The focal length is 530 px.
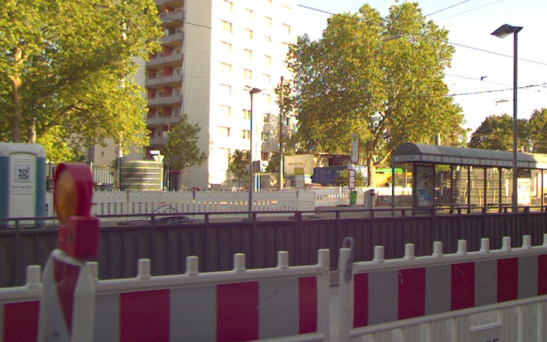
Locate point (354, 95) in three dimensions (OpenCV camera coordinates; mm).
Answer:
(7014, -6268, 45608)

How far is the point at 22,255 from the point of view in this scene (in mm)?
5702

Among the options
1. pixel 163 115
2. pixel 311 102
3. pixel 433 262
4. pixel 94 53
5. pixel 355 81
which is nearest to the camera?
pixel 433 262

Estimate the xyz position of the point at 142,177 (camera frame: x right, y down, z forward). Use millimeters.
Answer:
(-9071, 466, 37748)

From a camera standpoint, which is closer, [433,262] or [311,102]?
[433,262]

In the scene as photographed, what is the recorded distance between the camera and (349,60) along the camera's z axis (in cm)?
4297

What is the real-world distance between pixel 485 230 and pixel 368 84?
33694 millimetres

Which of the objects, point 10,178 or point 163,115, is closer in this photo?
point 10,178

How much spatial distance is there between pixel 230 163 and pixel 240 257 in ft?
197

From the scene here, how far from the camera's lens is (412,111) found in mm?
48757

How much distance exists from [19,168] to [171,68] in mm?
65035

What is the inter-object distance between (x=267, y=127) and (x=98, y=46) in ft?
164

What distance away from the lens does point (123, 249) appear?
6271mm

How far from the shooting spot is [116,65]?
120 ft

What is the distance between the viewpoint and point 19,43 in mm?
32725

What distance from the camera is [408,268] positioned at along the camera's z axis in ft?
27.2

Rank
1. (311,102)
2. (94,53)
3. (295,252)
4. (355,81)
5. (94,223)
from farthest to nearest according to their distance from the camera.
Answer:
(311,102) > (355,81) > (94,53) > (94,223) > (295,252)

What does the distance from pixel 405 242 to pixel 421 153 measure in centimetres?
1393

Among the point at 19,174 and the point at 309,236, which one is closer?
the point at 309,236

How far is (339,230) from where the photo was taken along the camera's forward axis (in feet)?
26.4

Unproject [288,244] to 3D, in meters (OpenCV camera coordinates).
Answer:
(0.22, 0.99, 7.50)

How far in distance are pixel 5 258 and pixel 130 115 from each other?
117 feet

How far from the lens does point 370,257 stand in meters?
8.34
